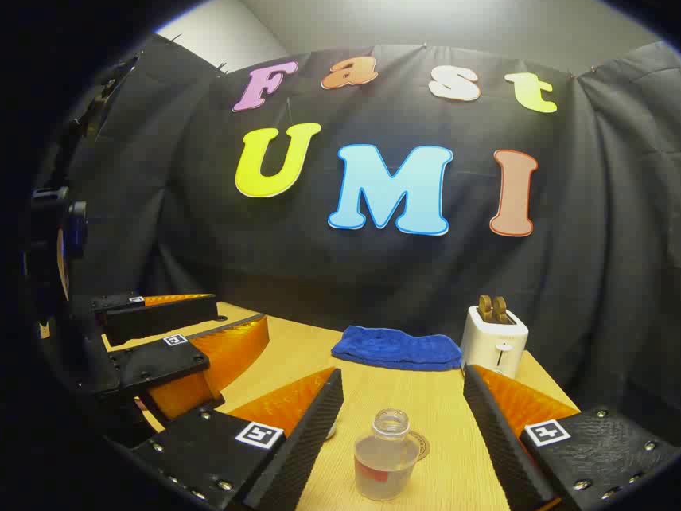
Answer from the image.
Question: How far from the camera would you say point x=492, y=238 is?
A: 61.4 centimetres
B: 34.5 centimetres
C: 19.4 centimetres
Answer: A

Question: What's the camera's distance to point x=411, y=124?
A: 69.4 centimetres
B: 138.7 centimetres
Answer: A

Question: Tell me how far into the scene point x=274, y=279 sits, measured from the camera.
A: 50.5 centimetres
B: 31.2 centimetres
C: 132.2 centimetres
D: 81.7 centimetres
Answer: D

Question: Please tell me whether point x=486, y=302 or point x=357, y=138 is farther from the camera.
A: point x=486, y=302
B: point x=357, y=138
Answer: B

